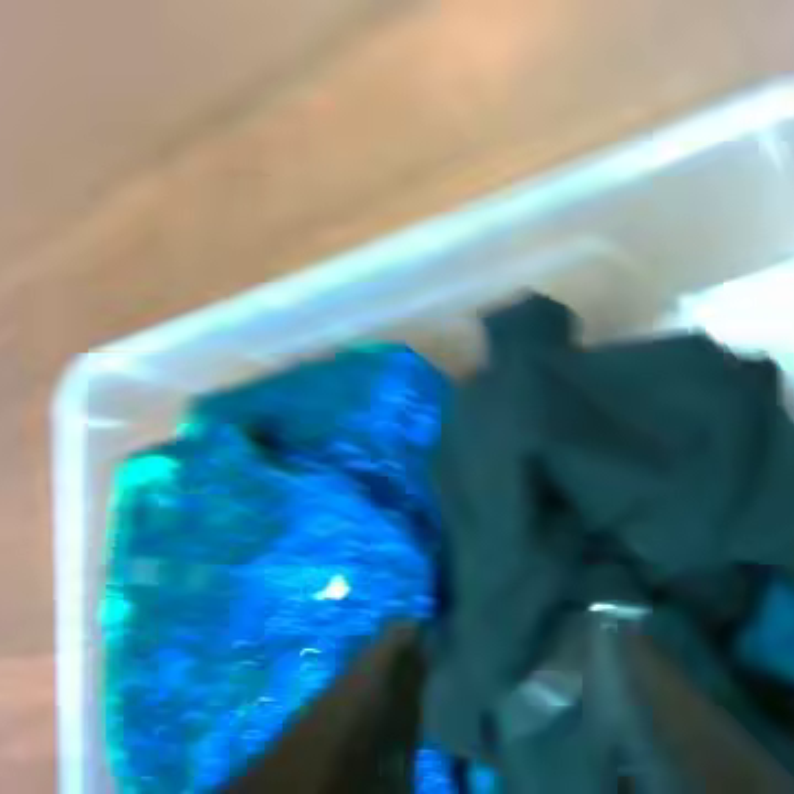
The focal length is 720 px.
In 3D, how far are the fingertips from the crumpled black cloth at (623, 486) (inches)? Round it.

approx. 6 inches

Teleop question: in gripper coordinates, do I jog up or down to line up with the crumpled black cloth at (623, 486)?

down

